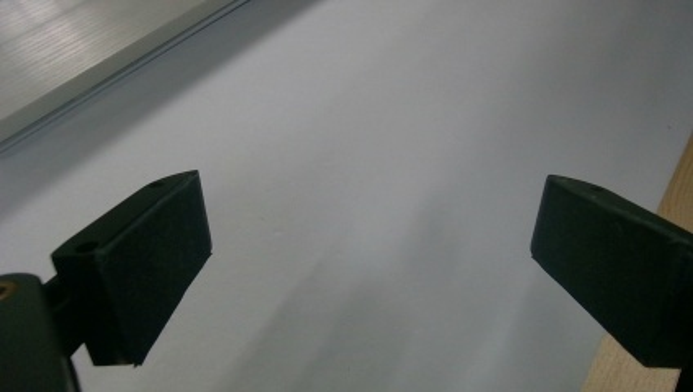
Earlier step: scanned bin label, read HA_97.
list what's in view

two dark gripper fingers, grey-white surface, pale panel, wood-coloured strip

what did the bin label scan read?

HA_97

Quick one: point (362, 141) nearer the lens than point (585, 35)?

Yep

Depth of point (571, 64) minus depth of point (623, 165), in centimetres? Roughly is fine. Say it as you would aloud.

Four centimetres

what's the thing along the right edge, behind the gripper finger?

It's a strip of light wood-coloured material, maybe a table or board edge.

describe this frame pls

Two dark gripper fingers are held open over an empty grey-white surface, with a pale panel at top left and a wood-toned strip at right.

